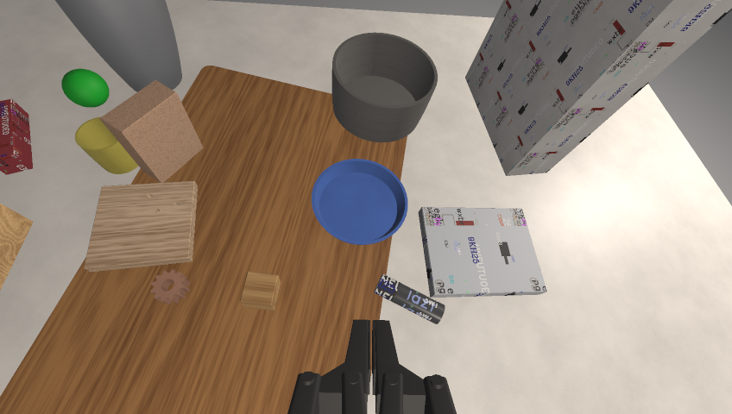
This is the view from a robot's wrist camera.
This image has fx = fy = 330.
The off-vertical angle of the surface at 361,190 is 90 deg.
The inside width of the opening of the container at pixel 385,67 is 123 mm.
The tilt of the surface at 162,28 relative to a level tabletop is 85 deg.
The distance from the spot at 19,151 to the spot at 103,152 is 97 mm.
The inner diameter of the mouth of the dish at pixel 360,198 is 102 mm.
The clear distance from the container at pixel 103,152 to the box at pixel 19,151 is 63 mm.
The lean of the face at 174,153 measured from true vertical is 0 deg.
